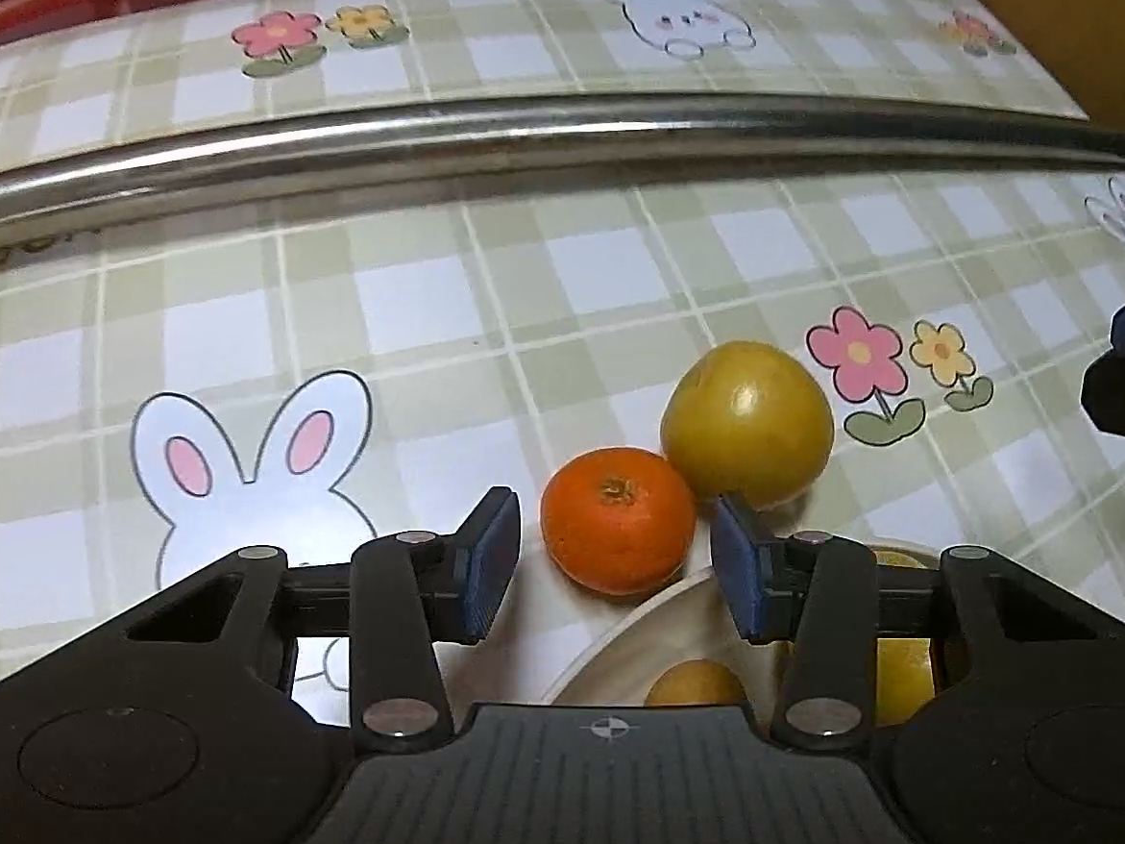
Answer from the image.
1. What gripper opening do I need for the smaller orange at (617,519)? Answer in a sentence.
The smaller orange at (617,519) is roughly 3.9 cm across.
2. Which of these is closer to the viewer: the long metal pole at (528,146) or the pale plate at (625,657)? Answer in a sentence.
Of the long metal pole at (528,146) and the pale plate at (625,657), the camera is closer to the pale plate.
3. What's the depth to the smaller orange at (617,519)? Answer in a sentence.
In this image, the depth of the smaller orange at (617,519) is roughly 16.8 cm.
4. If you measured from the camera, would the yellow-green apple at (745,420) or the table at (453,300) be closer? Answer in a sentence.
In the comparison between the yellow-green apple at (745,420) and the table at (453,300), the closer to the camera is the yellow-green apple.
